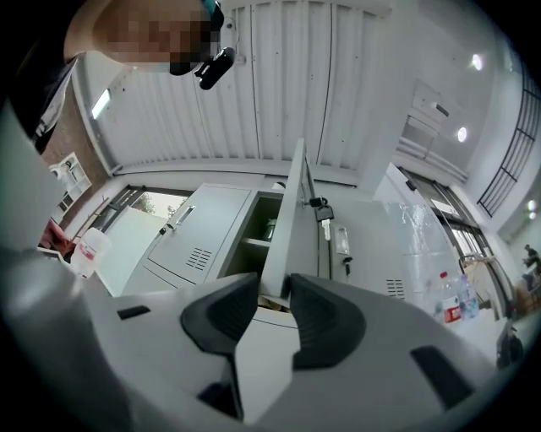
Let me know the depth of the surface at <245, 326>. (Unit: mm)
79 mm.

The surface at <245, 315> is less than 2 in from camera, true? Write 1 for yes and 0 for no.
0

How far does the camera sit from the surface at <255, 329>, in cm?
22.1 cm.

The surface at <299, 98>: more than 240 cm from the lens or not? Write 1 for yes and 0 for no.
0

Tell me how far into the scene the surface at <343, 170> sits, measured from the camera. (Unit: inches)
56.1 in.

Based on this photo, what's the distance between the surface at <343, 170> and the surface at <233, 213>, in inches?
58.8 in.

